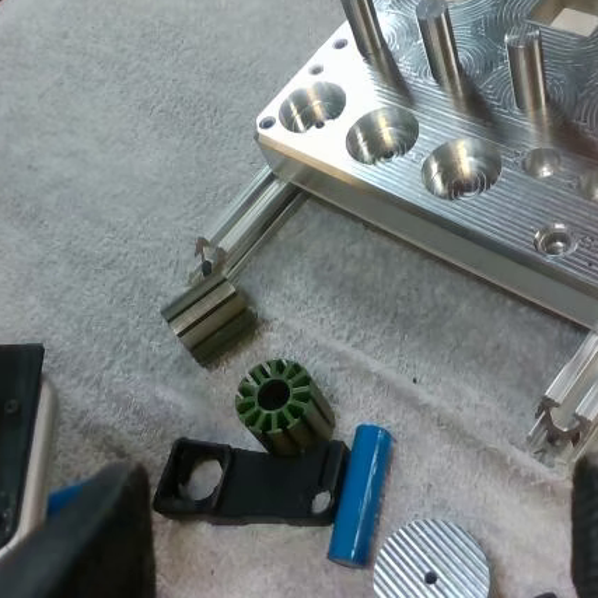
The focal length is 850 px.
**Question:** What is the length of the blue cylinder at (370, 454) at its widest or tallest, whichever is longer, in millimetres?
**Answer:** Roughly 65 millimetres.

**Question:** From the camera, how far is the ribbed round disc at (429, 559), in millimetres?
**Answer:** 361 millimetres.

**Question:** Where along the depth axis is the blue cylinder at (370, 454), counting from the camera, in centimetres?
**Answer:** About 40.8 centimetres from the camera.

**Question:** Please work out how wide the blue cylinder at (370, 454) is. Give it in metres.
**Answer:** I'd say 0.018 metres.

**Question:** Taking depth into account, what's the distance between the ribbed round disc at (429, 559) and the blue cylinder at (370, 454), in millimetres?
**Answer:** 62 millimetres

